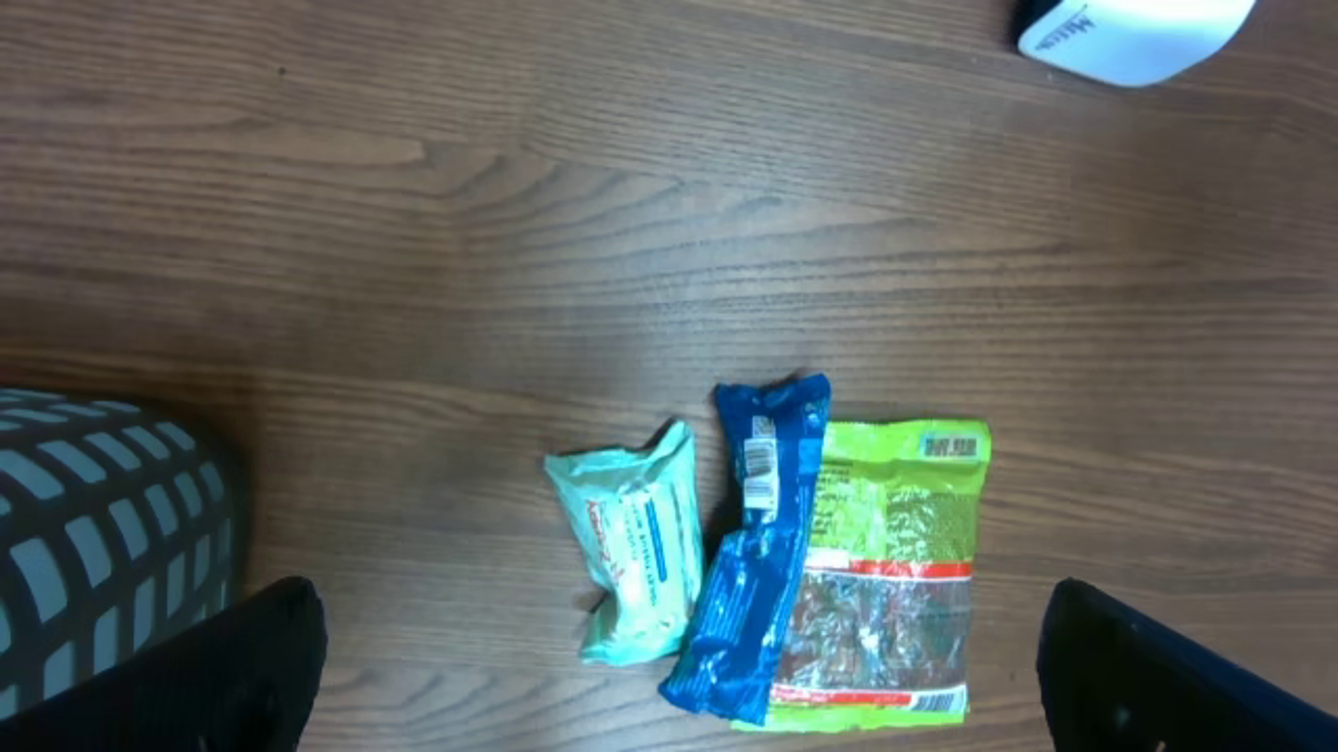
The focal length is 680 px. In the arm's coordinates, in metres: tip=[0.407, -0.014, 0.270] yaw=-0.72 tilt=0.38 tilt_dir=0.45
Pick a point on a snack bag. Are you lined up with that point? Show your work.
Snack bag: at (624, 489)
Spot straight below the gripper: (589, 384)
Error right in the image ≈ 0.016 m
Error up in the image ≈ -0.049 m
Image right, in the arm's axes = (cos(yaw), sin(yaw)) = (cos(-0.72), sin(-0.72)) = (0.752, -0.659)
Image up, in the arm's axes = (-sin(yaw), cos(yaw)) = (0.659, 0.752)
Move = error right × image right + error up × image up = 0.016 × (0.752, -0.659) + (-0.049) × (0.659, 0.752) = (-0.020, -0.047) m
Goal = tip + move = (0.407, -0.014) + (-0.020, -0.047) = (0.387, -0.061) m
Length of the move = √((-0.020)² + (-0.047)²) = 0.051 m
Lined up (within 0.02 m)? 0.051 ≥ 0.02, so no
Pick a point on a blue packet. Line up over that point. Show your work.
Blue packet: at (774, 418)
Spot straight below the gripper: (589, 384)
Error right in the image ≈ 0.093 m
Error up in the image ≈ -0.014 m
Image right, in the arm's axes = (cos(yaw), sin(yaw)) = (cos(-0.72), sin(-0.72)) = (0.752, -0.659)
Image up, in the arm's axes = (-sin(yaw), cos(yaw)) = (0.659, 0.752)
Move = error right × image right + error up × image up = 0.093 × (0.752, -0.659) + (-0.014) × (0.659, 0.752) = (0.061, -0.072) m
Goal = tip + move = (0.407, -0.014) + (0.061, -0.072) = (0.468, -0.086) m
Length of the move = √(0.061² + (-0.072)²) = 0.094 m
Lined up to begin with (within 0.02 m)? 0.094 ≥ 0.02, so no
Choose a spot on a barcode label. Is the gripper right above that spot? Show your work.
Barcode label: at (946, 448)
Spot straight below the gripper: (589, 384)
Error right in the image ≈ 0.204 m
Error up in the image ≈ -0.035 m
Image right, in the arm's axes = (cos(yaw), sin(yaw)) = (cos(-0.72), sin(-0.72)) = (0.752, -0.659)
Image up, in the arm's axes = (-sin(yaw), cos(yaw)) = (0.659, 0.752)
Move = error right × image right + error up × image up = 0.204 × (0.752, -0.659) + (-0.035) × (0.659, 0.752) = (0.130, -0.161) m
Goal = tip + move = (0.407, -0.014) + (0.130, -0.161) = (0.537, -0.175) m
Length of the move = √(0.130² + (-0.161)²) = 0.207 m
Lined up (within 0.02 m)? 0.207 ≥ 0.02, so no
